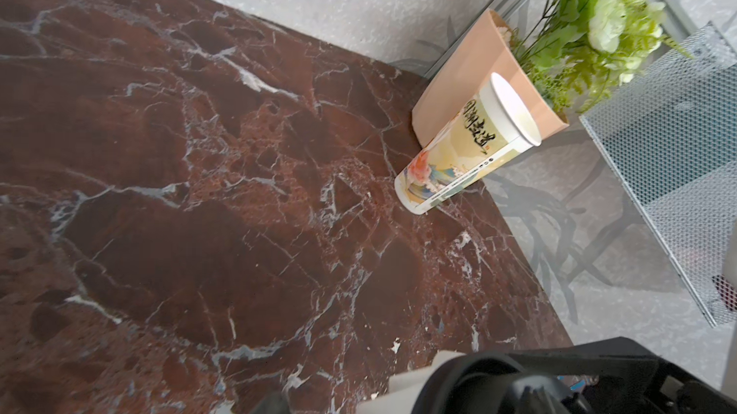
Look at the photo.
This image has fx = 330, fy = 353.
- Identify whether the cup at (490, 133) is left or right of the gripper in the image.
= right
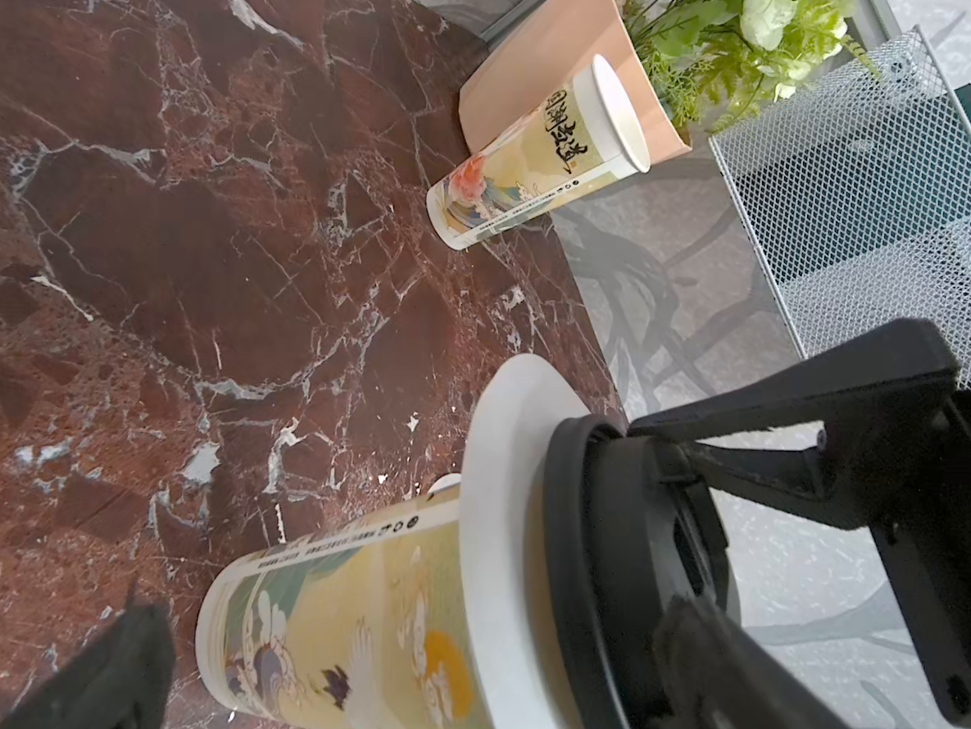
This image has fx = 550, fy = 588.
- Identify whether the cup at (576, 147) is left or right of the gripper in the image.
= right
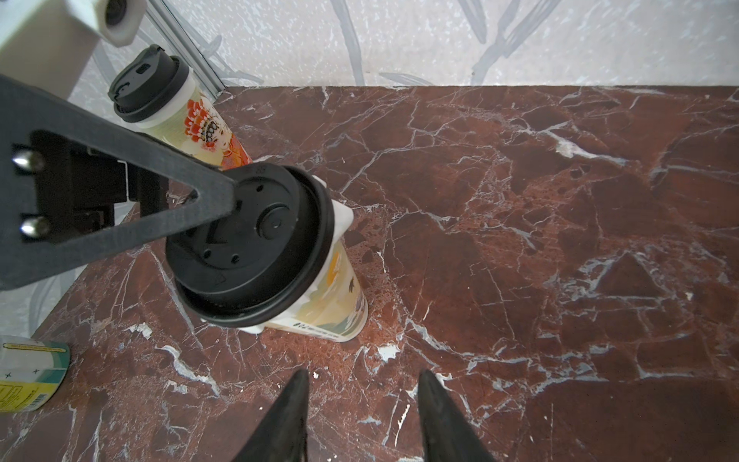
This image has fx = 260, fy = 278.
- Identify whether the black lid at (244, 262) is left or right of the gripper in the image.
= left
